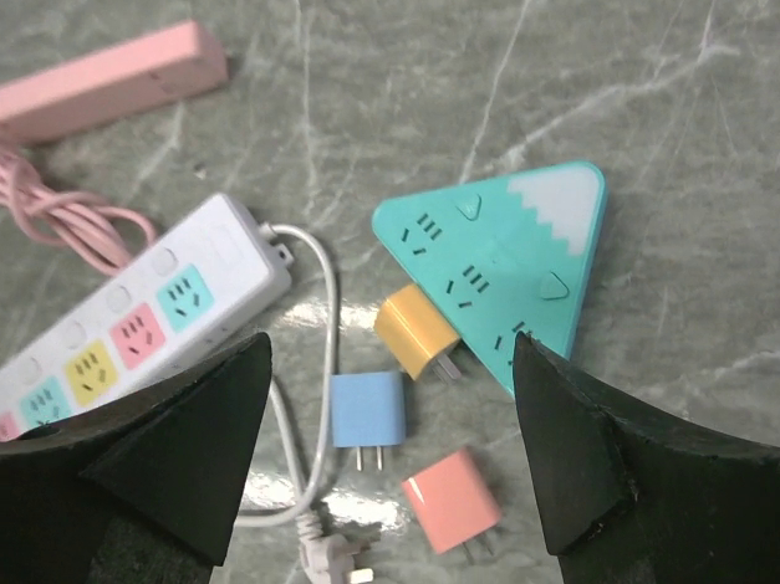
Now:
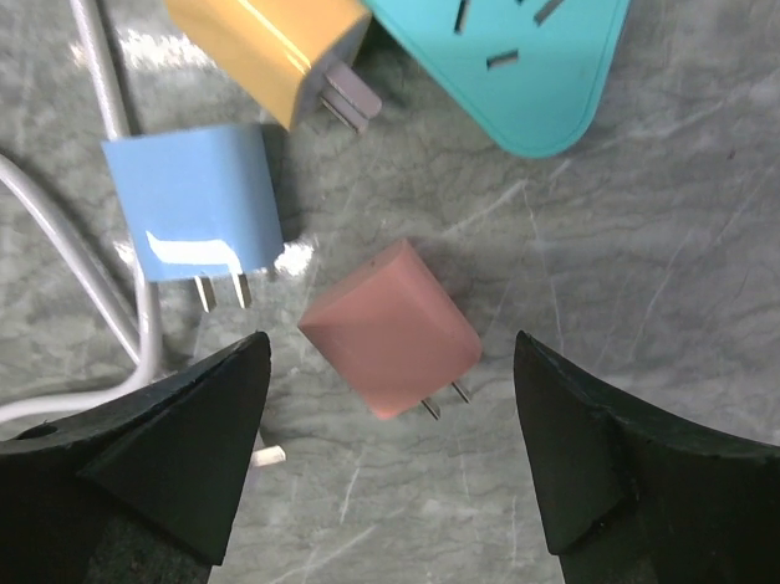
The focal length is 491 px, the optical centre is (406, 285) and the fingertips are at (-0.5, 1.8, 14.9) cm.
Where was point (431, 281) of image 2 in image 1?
[475, 469]
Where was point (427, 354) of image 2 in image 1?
[470, 510]
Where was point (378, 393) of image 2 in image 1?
[437, 533]
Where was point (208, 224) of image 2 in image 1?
[369, 419]
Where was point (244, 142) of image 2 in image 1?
[394, 381]
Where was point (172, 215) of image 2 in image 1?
[352, 413]
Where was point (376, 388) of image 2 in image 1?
[436, 529]
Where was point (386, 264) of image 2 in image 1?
[453, 453]
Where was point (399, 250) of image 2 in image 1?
[461, 448]
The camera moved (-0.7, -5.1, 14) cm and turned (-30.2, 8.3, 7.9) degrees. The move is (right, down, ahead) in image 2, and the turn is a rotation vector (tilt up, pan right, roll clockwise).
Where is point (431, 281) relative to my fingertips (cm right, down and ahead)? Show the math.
Same point in image 1: (475, 469)
Lens distortion: small
Corrected for the turn = (475, 469) rotated by (30.2, -8.3, -7.9) degrees = (406, 196)
Parallax in y = 196 − 281 = -85 px
Pixels from centre = 196 − 285 = -89 px
Depth = (focal length × move down − pixels from centre × move ahead) / parallax = (491 × (-5.1) − (-89) × 14) / (-85) = (-2504.1 − (-1246)) / (-85) = -1258.1 / (-85) = 14.8 cm
Right of the camera = (x − centre x) × depth / focal length = (431 − 406) × 14.8 / 491 = 0.8 cm
Down from the camera = (y − centre y) × depth / focal length = (281 − 285) × 14.8 / 491 = -0.1 cm
From the fingertips = (right, down, depth) − fingertips = (0.8, -0.1, 14.8) − (-0.5, 1.8, 14.9) = (1.3, -1.9, -0.1) cm
Would the fingertips close on that exact spot? maybe
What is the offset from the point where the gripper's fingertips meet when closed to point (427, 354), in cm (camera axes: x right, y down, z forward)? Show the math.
Same point in image 1: (470, 510)
Lens distortion: small
Corrected for the turn = (470, 510) rotated by (30.2, -8.3, -7.9) degrees = (405, 232)
Parallax in y = 232 − 354 = -122 px
Pixels from centre = 232 − 285 = -53 px
Depth = (focal length × move down − pixels from centre × move ahead) / parallax = (491 × (-5.1) − (-53) × 14) / (-122) = (-2504.1 − (-742)) / (-122) = -1762.1 / (-122) = 14.4 cm
Right of the camera = (x − centre x) × depth / focal length = (427 − 406) × 14.4 / 491 = 0.6 cm
Down from the camera = (y − centre y) × depth / focal length = (354 − 285) × 14.4 / 491 = 2.0 cm
From the fingertips = (right, down, depth) − fingertips = (0.6, 2.0, 14.4) − (-0.5, 1.8, 14.9) = (1.1, 0.2, -0.5) cm
Would the fingertips close on that exact spot? yes
